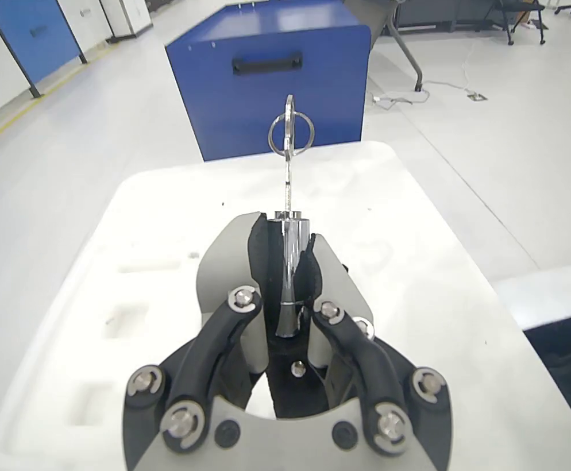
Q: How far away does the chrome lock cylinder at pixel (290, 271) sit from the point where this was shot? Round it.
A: The depth is 12 centimeters.
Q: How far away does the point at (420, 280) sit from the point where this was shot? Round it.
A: The depth is 36 centimeters.
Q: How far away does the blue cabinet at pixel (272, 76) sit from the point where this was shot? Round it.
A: The depth is 57 centimeters.
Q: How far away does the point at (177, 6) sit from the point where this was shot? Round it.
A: The depth is 588 centimeters.
